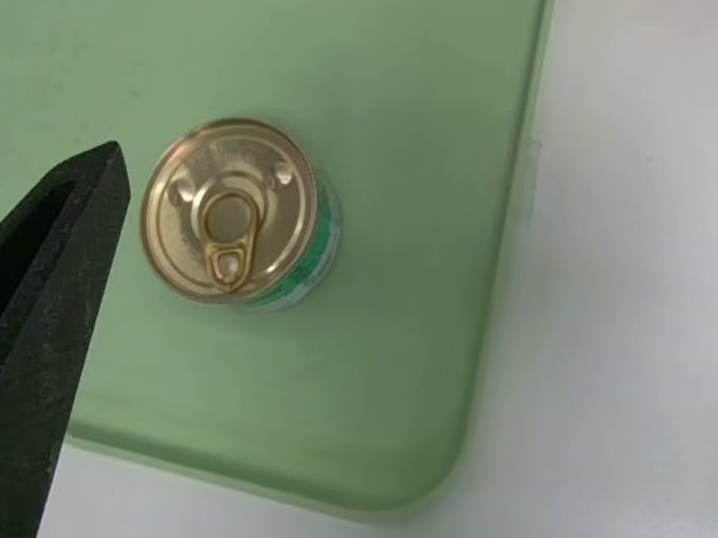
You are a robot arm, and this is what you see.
Compute the depth difference, the spot at column 26, row 103 minus the spot at column 647, row 22. Use centimeters. Answer in JSON.
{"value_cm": 6.1}
Compute the depth difference, the spot at column 420, row 37 minus the spot at column 707, row 523. Use centimeters. Answer in JSON.
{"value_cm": 6.0}
What's the spatial distance between the spot at column 204, row 415 and the spot at column 26, row 103? Use centimeters. Answer in JSON.
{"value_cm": 16.0}
For this image, determine the depth of the spot at column 599, row 14. Use centimeters. Answer in JSON.
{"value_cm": 32.4}
Estimate the real-world distance between the spot at column 420, row 37 and the spot at column 647, row 22. Use centimeters. Answer in JSON.
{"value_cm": 8.6}
